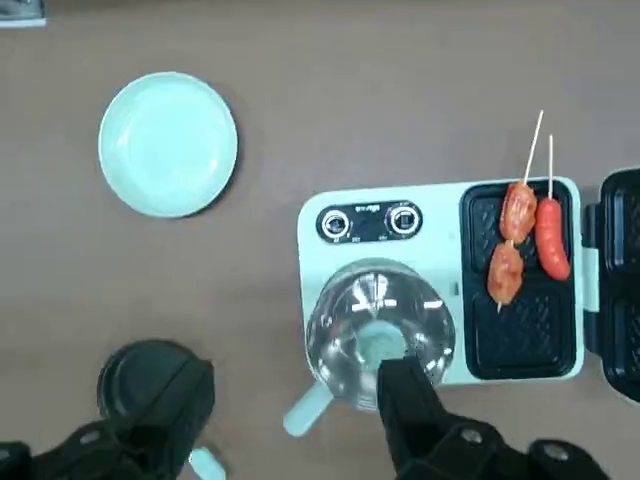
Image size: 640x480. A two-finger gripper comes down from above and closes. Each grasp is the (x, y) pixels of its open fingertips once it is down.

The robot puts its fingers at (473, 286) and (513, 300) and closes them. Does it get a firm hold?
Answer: No

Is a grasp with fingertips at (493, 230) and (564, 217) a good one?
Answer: Yes

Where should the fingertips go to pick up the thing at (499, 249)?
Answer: [[492, 224], [564, 215]]

